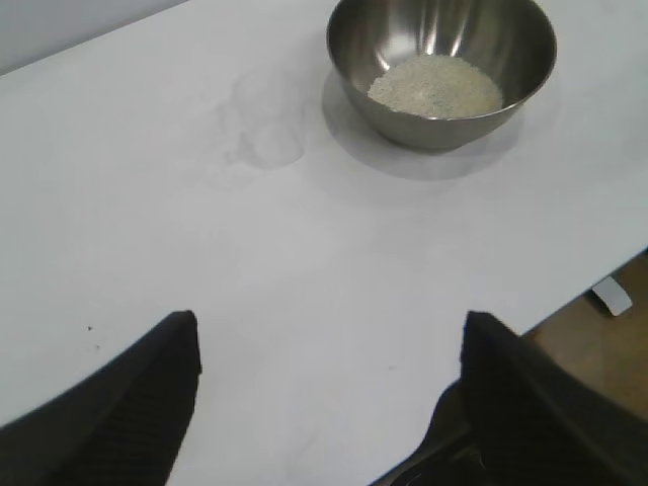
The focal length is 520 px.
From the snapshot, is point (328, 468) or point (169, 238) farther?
point (169, 238)

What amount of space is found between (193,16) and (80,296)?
368mm

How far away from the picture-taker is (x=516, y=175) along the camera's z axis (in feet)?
1.655

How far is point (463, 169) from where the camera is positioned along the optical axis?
1.672 feet

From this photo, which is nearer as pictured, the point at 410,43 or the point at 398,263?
the point at 398,263

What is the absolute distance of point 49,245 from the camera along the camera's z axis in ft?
1.561

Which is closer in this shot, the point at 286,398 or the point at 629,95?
the point at 286,398

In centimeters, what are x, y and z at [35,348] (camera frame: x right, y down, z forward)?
(-23.9, 9.7, 42.7)

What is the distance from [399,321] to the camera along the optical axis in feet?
1.415

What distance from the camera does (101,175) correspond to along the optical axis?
0.514m

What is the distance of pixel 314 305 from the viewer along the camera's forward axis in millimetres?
440

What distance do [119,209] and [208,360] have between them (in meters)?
0.177

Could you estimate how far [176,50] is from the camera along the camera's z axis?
60.5 cm

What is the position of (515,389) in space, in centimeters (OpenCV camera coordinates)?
(3.3, 2.8, 9.4)

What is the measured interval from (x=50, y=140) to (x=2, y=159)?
0.048m

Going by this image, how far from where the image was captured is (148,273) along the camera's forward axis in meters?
0.459

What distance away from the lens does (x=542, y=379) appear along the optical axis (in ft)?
0.297

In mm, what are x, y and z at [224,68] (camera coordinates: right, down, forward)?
(-119, -181, 588)

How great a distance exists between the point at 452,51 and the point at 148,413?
55.3 centimetres

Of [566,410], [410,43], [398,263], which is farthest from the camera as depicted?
[410,43]

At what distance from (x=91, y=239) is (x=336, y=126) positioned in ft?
0.851

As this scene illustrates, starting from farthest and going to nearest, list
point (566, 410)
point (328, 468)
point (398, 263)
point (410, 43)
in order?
point (410, 43), point (398, 263), point (328, 468), point (566, 410)

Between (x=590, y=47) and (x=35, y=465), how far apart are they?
26.11 inches
